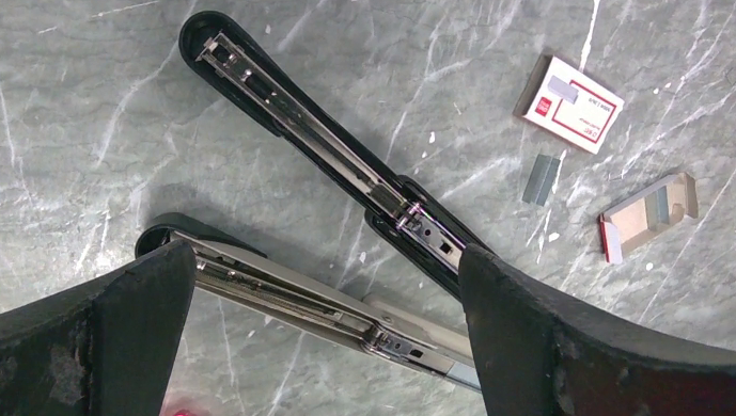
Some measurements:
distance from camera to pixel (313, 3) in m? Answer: approx. 0.222 metres
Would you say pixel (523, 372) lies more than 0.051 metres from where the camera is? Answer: yes
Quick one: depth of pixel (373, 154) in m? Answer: approx. 0.260 metres
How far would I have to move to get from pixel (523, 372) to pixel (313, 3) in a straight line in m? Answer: approx. 0.193 metres
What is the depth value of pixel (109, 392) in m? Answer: approx. 0.094 metres
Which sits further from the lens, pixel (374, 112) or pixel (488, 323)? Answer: pixel (374, 112)
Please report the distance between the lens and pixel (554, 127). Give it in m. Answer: approx. 0.289 metres
